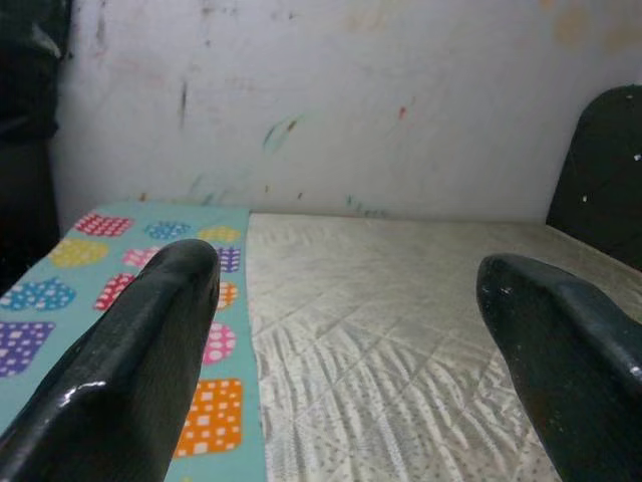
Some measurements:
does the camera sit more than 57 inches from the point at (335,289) no
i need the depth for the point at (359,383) 26.3 inches
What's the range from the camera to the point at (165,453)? 2.8 inches
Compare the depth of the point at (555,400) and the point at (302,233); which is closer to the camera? the point at (555,400)
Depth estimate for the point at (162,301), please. 2.8 inches
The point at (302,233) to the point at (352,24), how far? 26.0 inches
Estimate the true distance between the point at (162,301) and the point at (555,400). 2.8 inches
